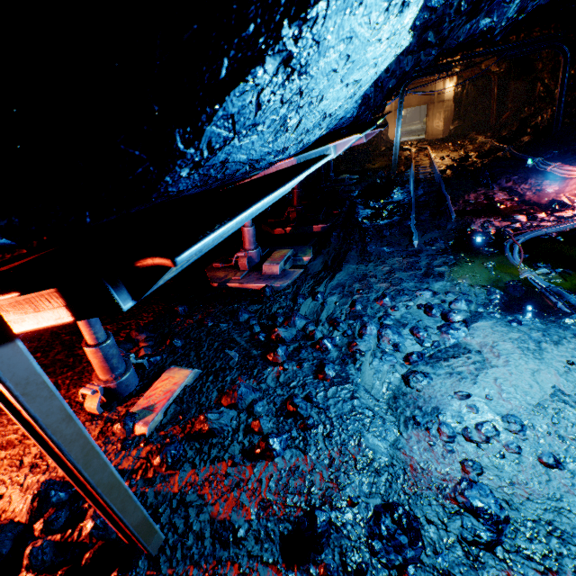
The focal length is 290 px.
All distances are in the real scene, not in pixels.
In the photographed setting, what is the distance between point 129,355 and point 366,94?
13.2 feet

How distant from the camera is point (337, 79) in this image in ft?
3.48

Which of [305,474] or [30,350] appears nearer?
[305,474]

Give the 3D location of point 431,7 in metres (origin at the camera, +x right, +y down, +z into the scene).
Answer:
(1.89, -3.70, 3.80)

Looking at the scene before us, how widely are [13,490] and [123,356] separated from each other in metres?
1.33

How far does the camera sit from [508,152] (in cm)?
1049

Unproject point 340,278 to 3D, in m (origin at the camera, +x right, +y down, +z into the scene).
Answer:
(0.92, -0.17, 5.06)

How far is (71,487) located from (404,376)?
10.2ft

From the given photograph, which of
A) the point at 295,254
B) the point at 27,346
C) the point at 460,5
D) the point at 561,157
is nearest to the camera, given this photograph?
the point at 460,5

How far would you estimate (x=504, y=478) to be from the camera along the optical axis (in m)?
2.04

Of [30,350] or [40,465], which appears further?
[30,350]

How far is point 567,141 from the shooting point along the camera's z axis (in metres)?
9.15

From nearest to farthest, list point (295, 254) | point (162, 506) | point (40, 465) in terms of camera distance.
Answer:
point (162, 506) < point (40, 465) < point (295, 254)

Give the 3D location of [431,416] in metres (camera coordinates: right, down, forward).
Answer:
(1.27, 1.14, 2.55)

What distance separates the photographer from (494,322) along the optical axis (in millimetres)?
3488

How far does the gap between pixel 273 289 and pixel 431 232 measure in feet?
12.5

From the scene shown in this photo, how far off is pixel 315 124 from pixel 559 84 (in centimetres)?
1328

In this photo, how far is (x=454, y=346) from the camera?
10.8ft

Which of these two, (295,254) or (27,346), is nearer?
(27,346)

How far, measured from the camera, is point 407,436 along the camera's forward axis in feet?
8.03

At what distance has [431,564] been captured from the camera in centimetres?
173

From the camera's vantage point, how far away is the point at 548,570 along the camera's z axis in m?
1.62

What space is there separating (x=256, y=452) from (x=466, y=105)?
2499 centimetres
